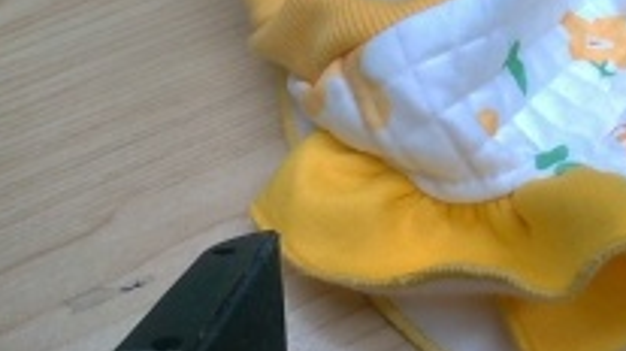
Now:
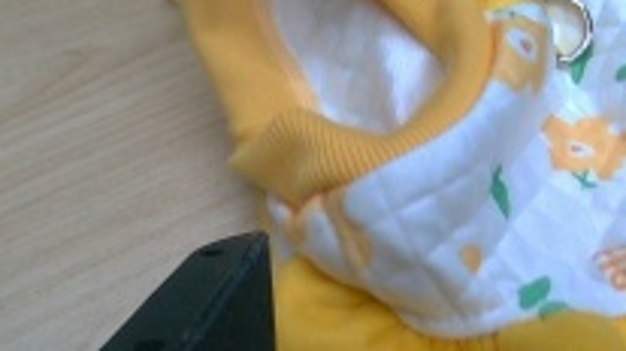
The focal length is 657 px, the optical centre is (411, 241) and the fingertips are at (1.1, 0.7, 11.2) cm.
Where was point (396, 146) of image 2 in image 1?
[413, 6]
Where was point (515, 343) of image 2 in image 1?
[531, 195]
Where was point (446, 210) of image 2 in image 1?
[462, 69]
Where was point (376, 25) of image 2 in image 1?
out of view
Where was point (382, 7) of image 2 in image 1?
out of view
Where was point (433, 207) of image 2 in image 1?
[450, 64]
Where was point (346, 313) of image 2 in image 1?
[364, 180]
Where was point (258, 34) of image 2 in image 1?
out of view
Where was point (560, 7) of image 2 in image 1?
out of view
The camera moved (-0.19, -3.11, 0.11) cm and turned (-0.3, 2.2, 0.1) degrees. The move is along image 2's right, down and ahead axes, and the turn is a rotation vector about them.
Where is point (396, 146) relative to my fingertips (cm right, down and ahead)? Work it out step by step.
Match in image 1: (413, 6)
Lens distortion: small
With the camera's turn undone = (413, 6) rotated by (0.3, -2.2, -0.1) degrees = (387, 2)
Disparity in y = 2 − 146 = -144 px
Pixels from centre = 2 − 241 = -239 px
Depth = (focal length × move down − pixels from centre × move ahead) ÷ disparity = (657 × (-3.11) − (-239) × 0.11) ÷ (-144) = (-2043.27 − (-26.29)) ÷ (-144) = -2016.98 ÷ (-144) = 14.0 cm
Right of the camera = (x − centre x) × depth ÷ focal length = (396 − 411) × 14.0 ÷ 657 = -0.3 cm
Down from the camera = (y − centre y) × depth ÷ focal length = (146 − 241) × 14.0 ÷ 657 = -2.0 cm
Offset = (right, down, depth) − fingertips = (-0.3, -2.0, 14.0) − (1.1, 0.7, 11.2) = (-1.4, -2.7, 2.8) cm
If I closed now, would that point be between the fingertips? no
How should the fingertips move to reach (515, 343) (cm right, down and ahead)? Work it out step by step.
Match in image 1: (531, 195)
Lens distortion: small
With the camera's turn undone = (531, 195) rotated by (0.3, -2.2, -0.1) degrees = (505, 192)
Disparity in y = 192 − 343 = -151 px
Pixels from centre = 192 − 241 = -49 px
Depth = (focal length × move down − pixels from centre × move ahead) ÷ disparity = (657 × (-3.11) − (-49) × 0.11) ÷ (-151) = (-2043.27 − (-5.39)) ÷ (-151) = -2037.88 ÷ (-151) = 13.5 cm
Right of the camera = (x − centre x) × depth ÷ focal length = (515 − 411) × 13.5 ÷ 657 = 2.1 cm
Down from the camera = (y − centre y) × depth ÷ focal length = (343 − 241) × 13.5 ÷ 657 = 2.1 cm
Offset = (right, down, depth) − fingertips = (2.1, 2.1, 13.5) − (1.1, 0.7, 11.2) = (1.0, 1.4, 2.3) cm
If I closed now, would that point be between the fingertips? no
